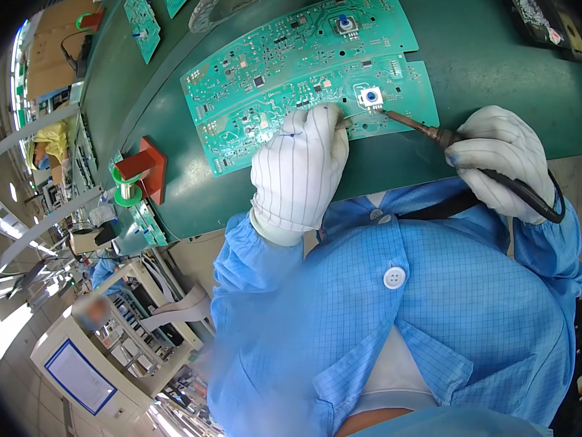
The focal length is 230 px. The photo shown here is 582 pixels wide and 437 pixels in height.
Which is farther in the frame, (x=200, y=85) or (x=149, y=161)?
(x=149, y=161)

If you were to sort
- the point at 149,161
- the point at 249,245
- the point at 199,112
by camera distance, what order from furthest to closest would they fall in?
the point at 149,161
the point at 199,112
the point at 249,245

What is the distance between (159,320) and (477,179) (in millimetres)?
1300

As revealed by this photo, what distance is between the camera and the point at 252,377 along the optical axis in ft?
0.58

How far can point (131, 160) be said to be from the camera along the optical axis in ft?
1.21

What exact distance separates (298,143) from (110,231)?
1.16 metres

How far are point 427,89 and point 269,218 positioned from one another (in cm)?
20.3

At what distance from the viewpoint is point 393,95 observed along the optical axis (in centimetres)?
17.9

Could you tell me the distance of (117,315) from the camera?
804 mm

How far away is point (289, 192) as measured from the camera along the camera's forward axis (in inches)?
7.61

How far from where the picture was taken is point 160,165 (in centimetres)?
39.3

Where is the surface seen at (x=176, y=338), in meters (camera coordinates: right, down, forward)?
(-0.681, 0.692, 1.054)

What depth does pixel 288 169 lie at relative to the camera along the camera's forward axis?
7.27 inches

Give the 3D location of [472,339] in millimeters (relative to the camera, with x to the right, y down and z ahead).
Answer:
(148, 99, 118)

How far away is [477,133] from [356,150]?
0.14 meters

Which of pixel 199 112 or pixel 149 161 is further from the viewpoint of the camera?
pixel 149 161

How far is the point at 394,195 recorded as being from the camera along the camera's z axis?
0.945 ft

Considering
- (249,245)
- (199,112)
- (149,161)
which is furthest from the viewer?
(149,161)

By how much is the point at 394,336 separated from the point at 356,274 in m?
0.07

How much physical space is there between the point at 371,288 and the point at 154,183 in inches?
18.72

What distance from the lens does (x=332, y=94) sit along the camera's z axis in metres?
0.20

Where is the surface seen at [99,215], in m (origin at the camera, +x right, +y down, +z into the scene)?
(-0.793, -0.022, 0.675)

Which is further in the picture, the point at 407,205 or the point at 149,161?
the point at 149,161
